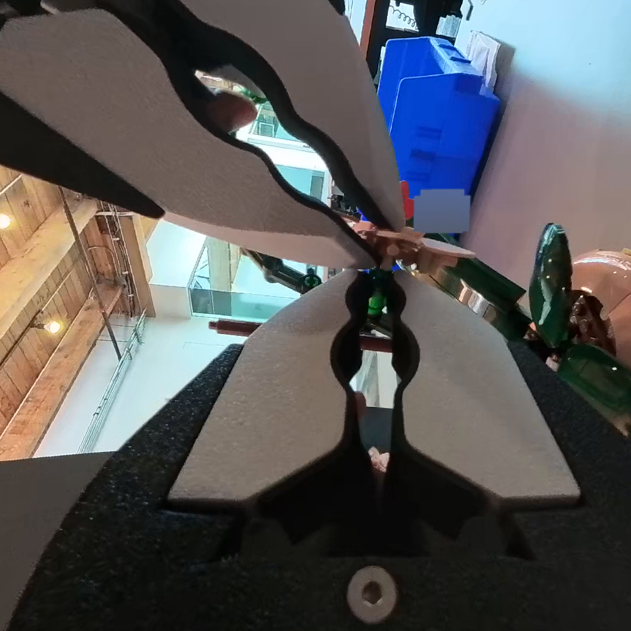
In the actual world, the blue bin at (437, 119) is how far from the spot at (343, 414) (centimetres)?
Best guess: 39.3 centimetres.

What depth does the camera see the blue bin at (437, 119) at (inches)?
I'd estimate 15.4 inches.

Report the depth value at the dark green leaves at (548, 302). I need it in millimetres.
The depth is 116 millimetres.

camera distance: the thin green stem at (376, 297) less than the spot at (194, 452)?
No

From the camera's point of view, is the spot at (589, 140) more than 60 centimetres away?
No

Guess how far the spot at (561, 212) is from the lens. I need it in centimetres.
The camera is 27.9 centimetres from the spot at (561, 212).

